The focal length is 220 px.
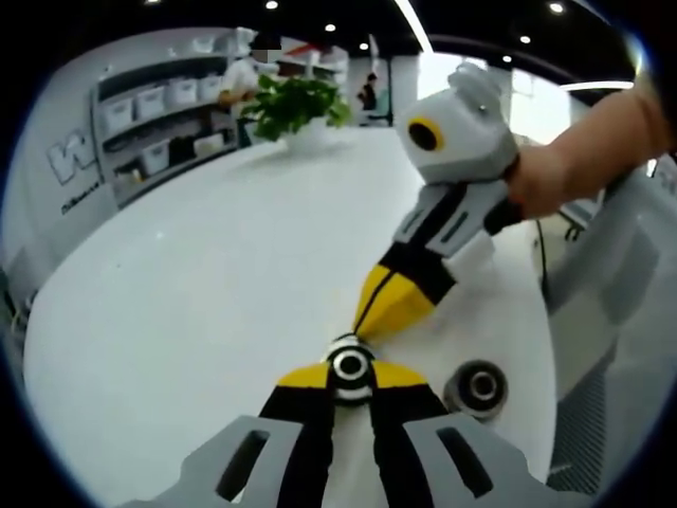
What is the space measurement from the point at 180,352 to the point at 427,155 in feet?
0.823

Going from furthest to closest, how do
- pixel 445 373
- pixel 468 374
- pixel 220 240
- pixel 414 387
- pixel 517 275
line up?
pixel 220 240 > pixel 517 275 > pixel 445 373 > pixel 468 374 > pixel 414 387

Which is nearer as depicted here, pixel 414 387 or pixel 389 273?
pixel 414 387

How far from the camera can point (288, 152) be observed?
2.468 ft

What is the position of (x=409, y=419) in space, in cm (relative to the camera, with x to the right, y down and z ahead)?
(2.1, 5.3, 5.9)

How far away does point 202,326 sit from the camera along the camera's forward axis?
0.167m

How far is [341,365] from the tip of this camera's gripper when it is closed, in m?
0.010

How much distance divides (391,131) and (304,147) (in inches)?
31.30

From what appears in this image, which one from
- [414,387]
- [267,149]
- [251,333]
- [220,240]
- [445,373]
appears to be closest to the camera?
[414,387]

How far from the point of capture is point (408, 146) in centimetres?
14.5

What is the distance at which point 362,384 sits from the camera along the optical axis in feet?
0.370

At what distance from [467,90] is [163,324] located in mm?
317

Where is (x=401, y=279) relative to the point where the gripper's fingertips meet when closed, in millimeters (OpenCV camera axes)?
(28, -47, 8)

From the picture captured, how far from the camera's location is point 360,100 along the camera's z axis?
3763mm

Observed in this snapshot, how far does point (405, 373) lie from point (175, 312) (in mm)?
220

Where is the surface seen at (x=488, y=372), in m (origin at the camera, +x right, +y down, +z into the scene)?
(0.089, 0.070, 0.107)

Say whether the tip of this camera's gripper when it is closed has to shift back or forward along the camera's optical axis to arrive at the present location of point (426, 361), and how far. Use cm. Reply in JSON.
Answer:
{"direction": "forward", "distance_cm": 2.4}

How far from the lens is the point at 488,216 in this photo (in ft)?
0.347

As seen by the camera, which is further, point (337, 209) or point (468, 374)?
point (337, 209)

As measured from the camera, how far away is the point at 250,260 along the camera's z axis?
24.1cm

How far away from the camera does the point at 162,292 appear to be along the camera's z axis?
20.0cm

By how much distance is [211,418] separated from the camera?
10.4 cm

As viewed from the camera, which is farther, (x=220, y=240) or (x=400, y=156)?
(x=400, y=156)

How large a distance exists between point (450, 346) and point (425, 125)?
155 mm

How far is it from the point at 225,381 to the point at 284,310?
0.256ft

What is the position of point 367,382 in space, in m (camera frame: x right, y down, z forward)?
(0.012, 0.069, 0.113)

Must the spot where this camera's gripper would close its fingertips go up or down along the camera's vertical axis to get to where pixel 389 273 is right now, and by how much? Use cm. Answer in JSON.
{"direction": "up", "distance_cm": 5.0}
